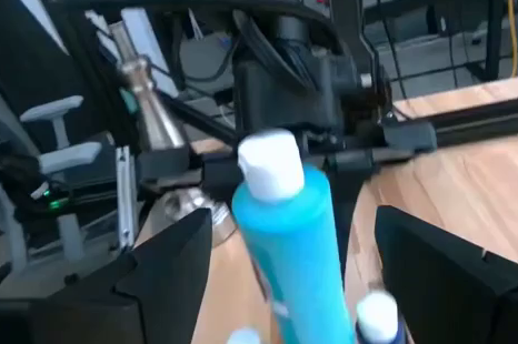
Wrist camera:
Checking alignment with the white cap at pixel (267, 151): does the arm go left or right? Left.
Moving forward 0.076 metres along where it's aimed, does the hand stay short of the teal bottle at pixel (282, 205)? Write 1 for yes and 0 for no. 0
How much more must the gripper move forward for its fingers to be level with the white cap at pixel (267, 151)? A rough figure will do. Approximately 4 centimetres.
